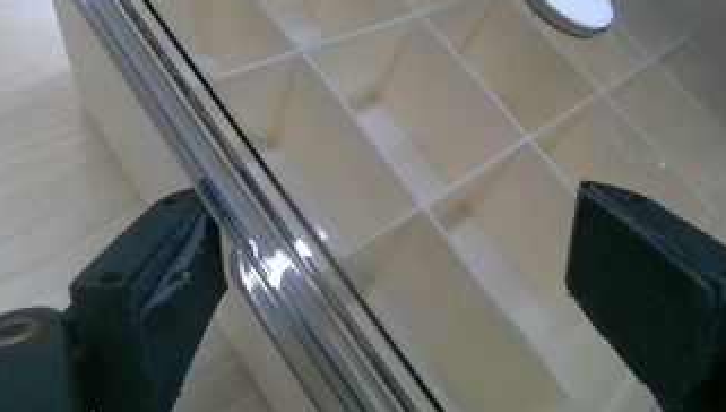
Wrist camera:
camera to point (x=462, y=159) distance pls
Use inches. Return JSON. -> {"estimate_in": 7.9}
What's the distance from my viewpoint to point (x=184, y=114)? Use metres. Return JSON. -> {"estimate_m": 0.088}
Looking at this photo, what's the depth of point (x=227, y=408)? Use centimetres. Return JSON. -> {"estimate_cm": 14.6}
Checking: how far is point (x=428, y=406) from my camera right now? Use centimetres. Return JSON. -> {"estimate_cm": 7.9}
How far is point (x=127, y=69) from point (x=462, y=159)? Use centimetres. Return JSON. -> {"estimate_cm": 13.9}
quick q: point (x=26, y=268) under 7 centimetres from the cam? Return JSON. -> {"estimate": false}
